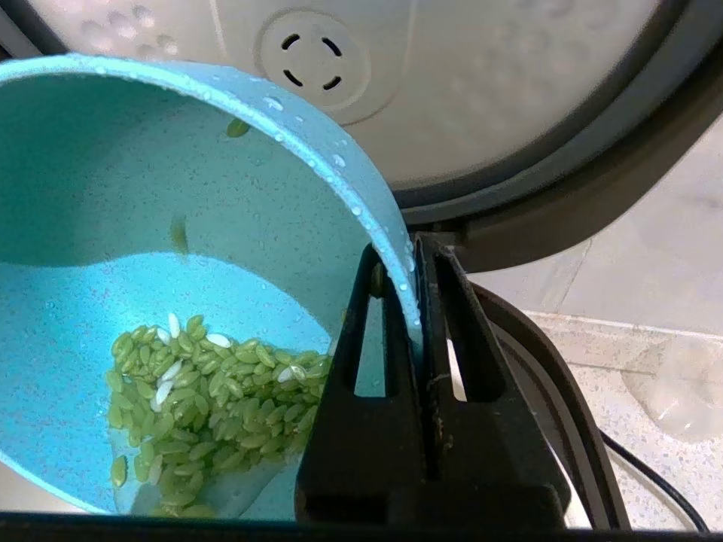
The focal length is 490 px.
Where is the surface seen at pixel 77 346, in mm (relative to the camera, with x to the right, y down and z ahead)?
(-101, 27, 172)

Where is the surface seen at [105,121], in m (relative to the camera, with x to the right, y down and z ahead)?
(-0.073, -0.042, 0.137)

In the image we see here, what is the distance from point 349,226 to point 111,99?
0.246ft

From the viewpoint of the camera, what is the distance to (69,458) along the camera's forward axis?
160 millimetres

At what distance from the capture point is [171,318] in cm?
18.1

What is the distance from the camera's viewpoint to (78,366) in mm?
172

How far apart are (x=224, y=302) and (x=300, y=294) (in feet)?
0.096

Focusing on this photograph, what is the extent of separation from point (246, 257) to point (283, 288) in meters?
0.018

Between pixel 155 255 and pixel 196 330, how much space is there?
3.1cm

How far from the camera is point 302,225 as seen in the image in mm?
162

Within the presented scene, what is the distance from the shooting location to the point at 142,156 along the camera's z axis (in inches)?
5.95

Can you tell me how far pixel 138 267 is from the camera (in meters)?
0.177

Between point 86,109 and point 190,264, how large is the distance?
0.065 m

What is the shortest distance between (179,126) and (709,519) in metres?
0.427

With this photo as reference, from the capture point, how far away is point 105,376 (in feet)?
0.577

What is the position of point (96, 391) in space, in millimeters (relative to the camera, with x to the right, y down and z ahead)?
(-95, 43, 173)

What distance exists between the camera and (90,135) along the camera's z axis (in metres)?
0.139

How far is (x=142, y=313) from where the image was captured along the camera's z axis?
0.181 m
